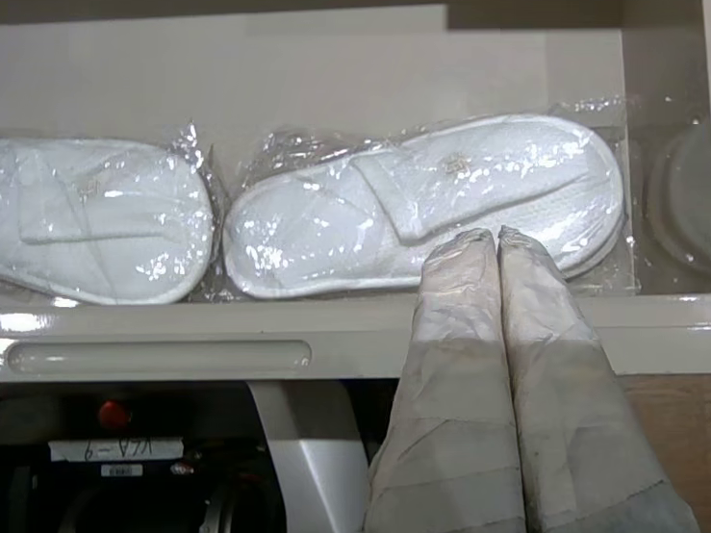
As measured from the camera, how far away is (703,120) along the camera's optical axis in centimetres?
28.5

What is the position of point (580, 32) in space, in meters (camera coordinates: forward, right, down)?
(0.441, 0.167, -0.174)

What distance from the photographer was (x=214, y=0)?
50.0cm

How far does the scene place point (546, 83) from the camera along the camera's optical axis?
1.449ft

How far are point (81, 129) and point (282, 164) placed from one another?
162 mm

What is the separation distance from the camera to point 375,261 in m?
0.412

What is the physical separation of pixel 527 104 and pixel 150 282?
291mm

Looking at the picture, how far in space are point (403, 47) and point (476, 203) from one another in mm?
148

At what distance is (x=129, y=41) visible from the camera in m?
0.508

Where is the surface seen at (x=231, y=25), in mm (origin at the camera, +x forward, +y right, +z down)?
(495, -93, -185)

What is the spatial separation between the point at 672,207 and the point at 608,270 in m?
0.073

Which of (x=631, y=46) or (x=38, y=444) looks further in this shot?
(x=38, y=444)

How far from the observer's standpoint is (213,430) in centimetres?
60.3

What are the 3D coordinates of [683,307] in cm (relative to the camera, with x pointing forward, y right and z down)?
(27.1, 15.4, 1.9)

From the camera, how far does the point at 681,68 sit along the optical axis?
31.3 centimetres

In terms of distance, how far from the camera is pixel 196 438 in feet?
1.988

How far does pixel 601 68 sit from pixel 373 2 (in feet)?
0.588

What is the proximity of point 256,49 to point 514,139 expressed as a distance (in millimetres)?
215

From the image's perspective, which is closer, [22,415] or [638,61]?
[638,61]

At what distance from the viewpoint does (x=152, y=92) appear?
49.9 centimetres

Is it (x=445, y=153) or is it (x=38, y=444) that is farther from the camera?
(x=38, y=444)
